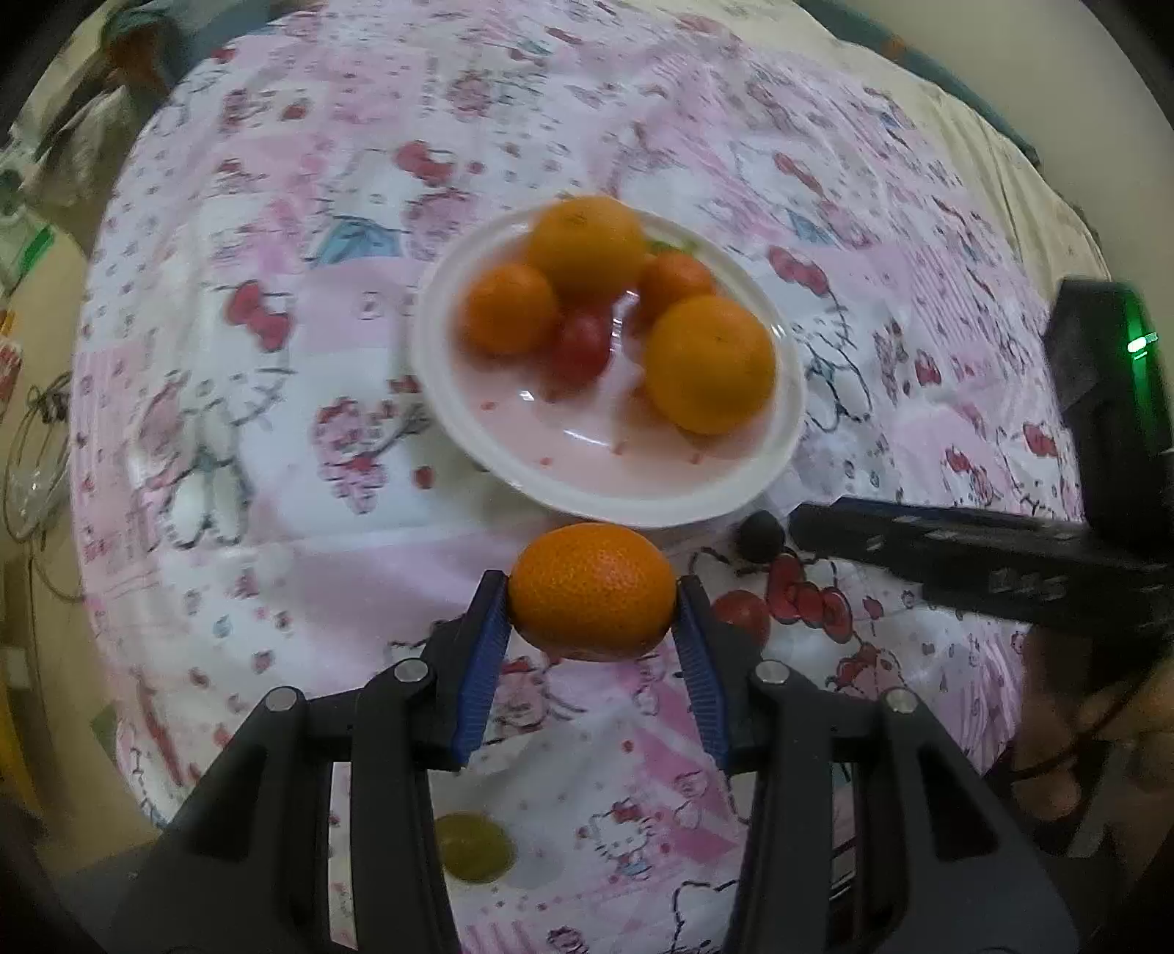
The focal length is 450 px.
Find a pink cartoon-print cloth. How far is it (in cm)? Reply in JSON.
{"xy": [279, 518], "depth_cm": 14.7}
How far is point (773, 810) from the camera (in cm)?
4.4
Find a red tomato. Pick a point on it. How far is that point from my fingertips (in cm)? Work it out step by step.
Where the fingertips would meet: at (589, 589), depth ≈ 13.1 cm
Red tomato: at (580, 352), depth ≈ 19.9 cm
Forward = object depth − fingertip depth = 19.9 − 13.1 = 6.8 cm
Right of the fingertips ≈ -0.4 cm
Down from the fingertips ≈ -8.8 cm
Straight-line distance = √(forward² + right² + down²) = √(6.8² + (-0.4)² + (-8.8)²) = 11.1 cm
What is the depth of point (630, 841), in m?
0.136
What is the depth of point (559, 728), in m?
0.156
